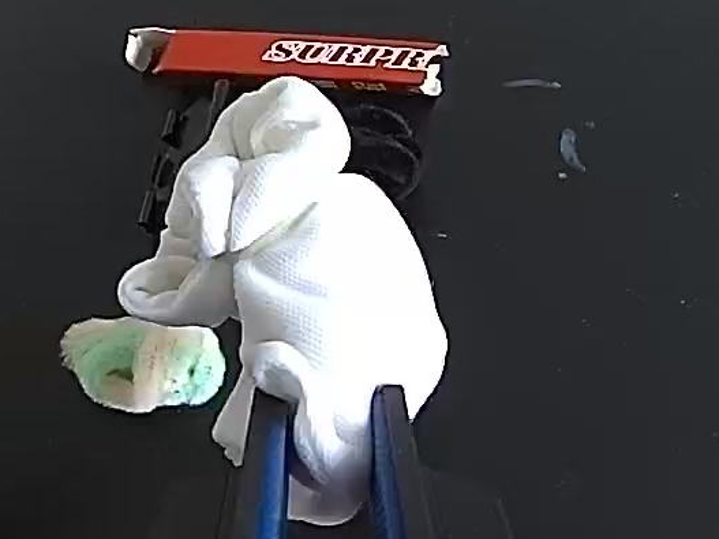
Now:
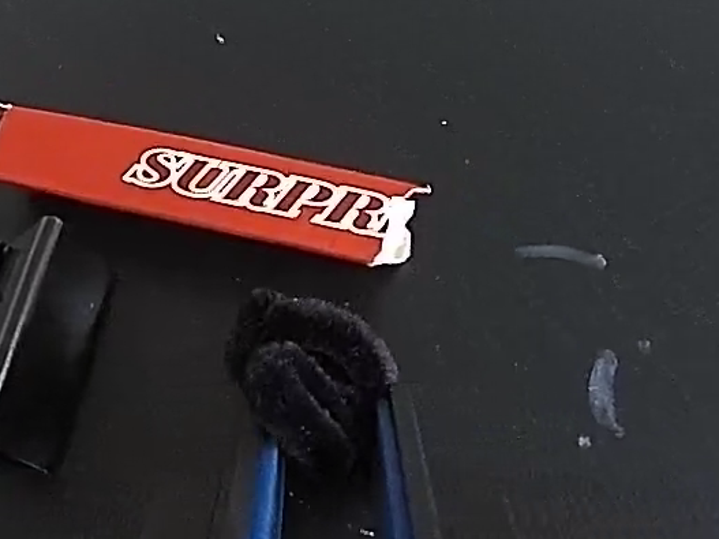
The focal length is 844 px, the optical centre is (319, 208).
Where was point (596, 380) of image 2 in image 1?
[563, 142]
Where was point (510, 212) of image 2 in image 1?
[499, 65]
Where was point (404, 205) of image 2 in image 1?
[437, 54]
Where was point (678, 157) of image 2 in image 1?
[599, 28]
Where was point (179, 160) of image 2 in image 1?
[296, 45]
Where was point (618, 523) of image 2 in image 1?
[593, 214]
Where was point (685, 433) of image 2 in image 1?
[624, 166]
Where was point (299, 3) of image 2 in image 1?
out of view
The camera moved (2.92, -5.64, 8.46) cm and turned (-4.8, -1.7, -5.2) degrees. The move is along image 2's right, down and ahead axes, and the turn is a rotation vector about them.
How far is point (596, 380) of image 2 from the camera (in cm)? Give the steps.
In image 1: (563, 142)
Lens distortion: too large to triangulate
Estimated depth ≈ 12.8 cm
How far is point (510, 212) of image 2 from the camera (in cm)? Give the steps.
In image 1: (499, 65)
Lens distortion: small
Without the rotation = (499, 65) rotated by (4.8, 1.7, 5.2) degrees = (544, 8)
Disparity in y = 8 - 212 = -204 px
Pixels from centre = 8 - 208 = -200 px
Depth = (focal length × move down - pixels from centre × move ahead) / disparity = (844 × (-5.64) - (-200) × 8.46) / (-204) = (-4760.16 - (-1692)) / (-204) = -3068.16 / (-204) = 15.0 cm
